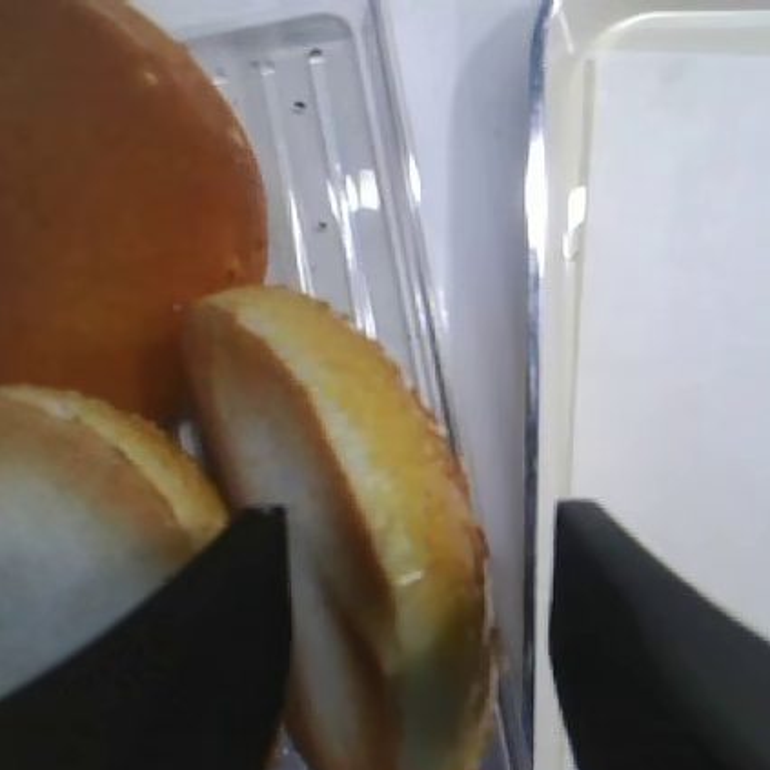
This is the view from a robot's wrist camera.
| gripper line to the bun box at <317, 108>, vertical (wrist cam) | up 57 millimetres |
| the bun box at <317, 108> side relative to gripper (left/right) | left |
| forward reach from fingertips to the bun box at <317, 108> | 112 millimetres |
